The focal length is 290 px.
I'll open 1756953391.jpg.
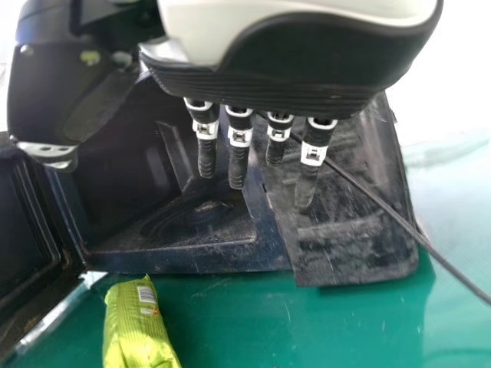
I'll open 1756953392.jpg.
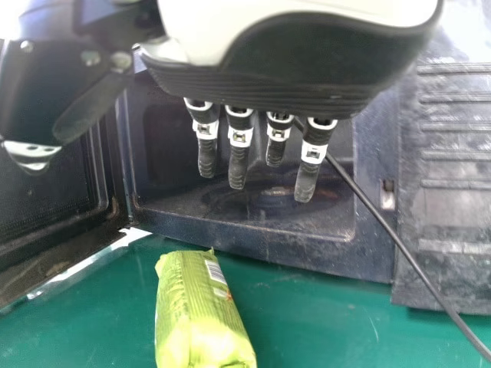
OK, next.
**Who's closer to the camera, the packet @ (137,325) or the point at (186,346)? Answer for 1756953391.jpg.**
The packet @ (137,325)

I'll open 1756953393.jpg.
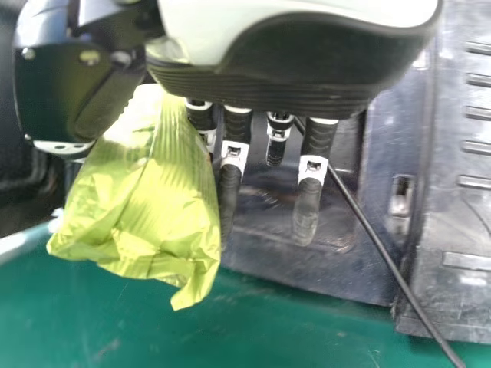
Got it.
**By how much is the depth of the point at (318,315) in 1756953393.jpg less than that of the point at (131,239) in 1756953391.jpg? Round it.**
8 inches

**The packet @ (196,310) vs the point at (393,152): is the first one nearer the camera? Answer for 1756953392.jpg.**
Yes

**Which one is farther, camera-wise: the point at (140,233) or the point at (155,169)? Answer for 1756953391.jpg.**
The point at (155,169)

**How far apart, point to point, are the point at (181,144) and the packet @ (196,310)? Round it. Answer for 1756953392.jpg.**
14 inches

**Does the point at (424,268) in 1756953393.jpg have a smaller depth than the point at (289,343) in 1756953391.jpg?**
Yes

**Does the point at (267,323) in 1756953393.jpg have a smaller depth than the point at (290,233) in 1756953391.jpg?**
Yes

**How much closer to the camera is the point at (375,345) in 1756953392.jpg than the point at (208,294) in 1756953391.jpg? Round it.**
5 inches

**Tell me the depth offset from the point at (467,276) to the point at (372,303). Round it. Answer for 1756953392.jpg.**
2 inches

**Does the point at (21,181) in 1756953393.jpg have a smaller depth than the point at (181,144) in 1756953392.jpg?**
Yes

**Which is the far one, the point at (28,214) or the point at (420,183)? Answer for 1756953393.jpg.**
The point at (28,214)

